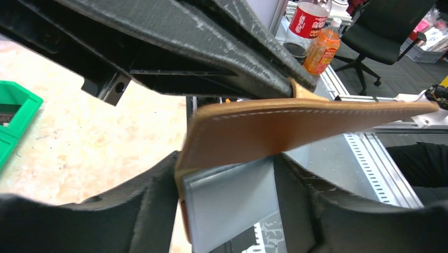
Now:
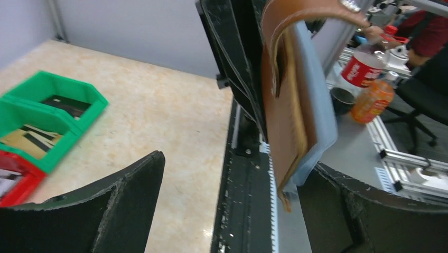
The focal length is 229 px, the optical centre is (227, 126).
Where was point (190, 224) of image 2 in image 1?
hidden
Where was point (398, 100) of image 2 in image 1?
[344, 47]
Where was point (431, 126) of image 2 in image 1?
[374, 67]
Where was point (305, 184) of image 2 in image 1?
on the gripper
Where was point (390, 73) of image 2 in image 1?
[334, 20]
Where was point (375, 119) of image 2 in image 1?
[327, 69]
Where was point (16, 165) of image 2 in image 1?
out of view
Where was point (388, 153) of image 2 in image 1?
[341, 98]
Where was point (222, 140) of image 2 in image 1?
[182, 117]
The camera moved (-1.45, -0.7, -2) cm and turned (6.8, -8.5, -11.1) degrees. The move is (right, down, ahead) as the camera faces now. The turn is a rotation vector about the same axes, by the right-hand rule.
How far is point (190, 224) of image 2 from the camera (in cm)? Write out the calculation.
Same point in image 1: hidden, so can't triangulate
Estimated depth ≈ 48.9 cm
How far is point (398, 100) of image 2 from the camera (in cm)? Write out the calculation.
Same point in image 1: (344, 47)
Lens distortion: small
Without the rotation = (344, 47) rotated by (-6.8, 8.5, 11.1) degrees = (398, 99)
Shift in y = 99 − 100 = -1 px, too small to triangulate
Estimated depth ≈ 254.3 cm
